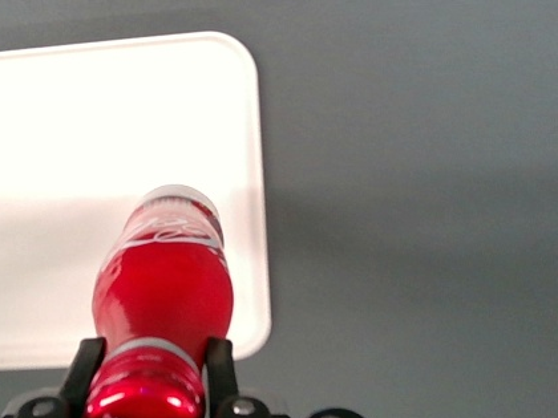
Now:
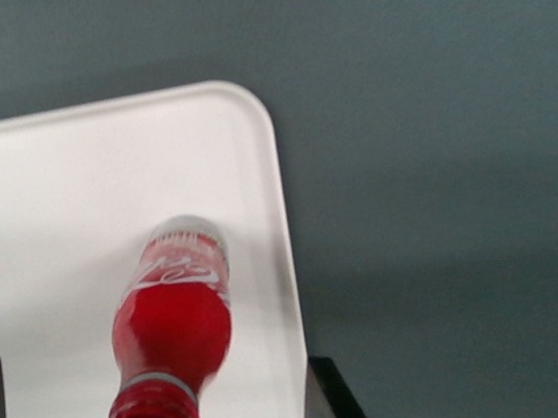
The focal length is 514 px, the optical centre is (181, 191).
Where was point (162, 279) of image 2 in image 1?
moved
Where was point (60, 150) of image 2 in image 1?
[83, 81]
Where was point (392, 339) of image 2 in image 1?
[321, 249]
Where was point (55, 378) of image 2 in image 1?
[62, 257]
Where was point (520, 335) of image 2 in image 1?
[417, 255]
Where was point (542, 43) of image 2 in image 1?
[451, 32]
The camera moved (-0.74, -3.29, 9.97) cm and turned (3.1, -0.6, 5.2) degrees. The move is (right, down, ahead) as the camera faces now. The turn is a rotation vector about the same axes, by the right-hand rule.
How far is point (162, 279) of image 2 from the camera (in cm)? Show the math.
In image 1: it moved, so can't triangulate
Depth ≈ 21.6 cm
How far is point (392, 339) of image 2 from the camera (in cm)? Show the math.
In image 1: (321, 249)
Lens distortion: small
Corrected for the turn = (321, 249) rotated by (-3.1, 0.6, -5.2) degrees = (334, 264)
Shift in y = 264 - 339 = -75 px
Pixels from centre = 264 - 191 = 73 px
Depth = (focal length × move down - pixels from centre × move ahead) / shift = (514 × (-3.29) - 73 × 9.97) / (-75) = (-1691.06 - 727.81) / (-75) = -2418.87 / (-75) = 32.3 cm
